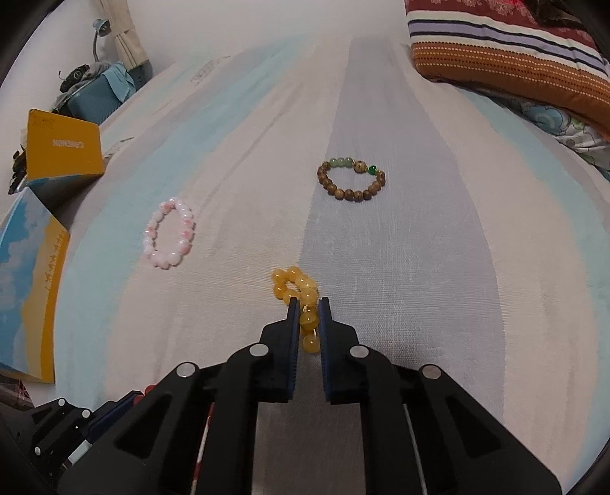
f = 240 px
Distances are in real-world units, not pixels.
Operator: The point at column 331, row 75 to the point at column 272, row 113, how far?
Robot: 24.4cm
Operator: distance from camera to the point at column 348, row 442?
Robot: 9.6cm
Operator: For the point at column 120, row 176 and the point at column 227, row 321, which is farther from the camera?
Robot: the point at column 120, row 176
